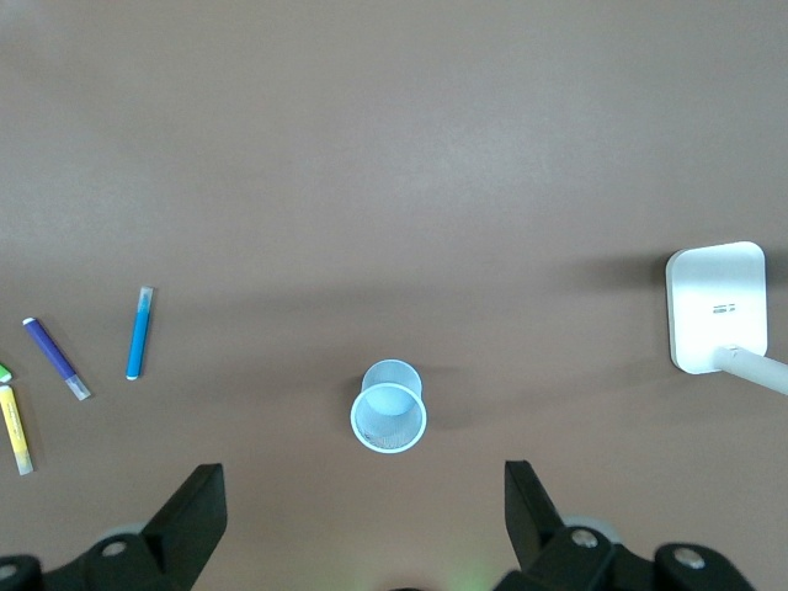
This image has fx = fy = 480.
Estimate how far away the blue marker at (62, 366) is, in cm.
64.0
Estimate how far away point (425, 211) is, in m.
0.619
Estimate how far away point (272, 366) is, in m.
0.658
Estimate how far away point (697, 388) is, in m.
0.652
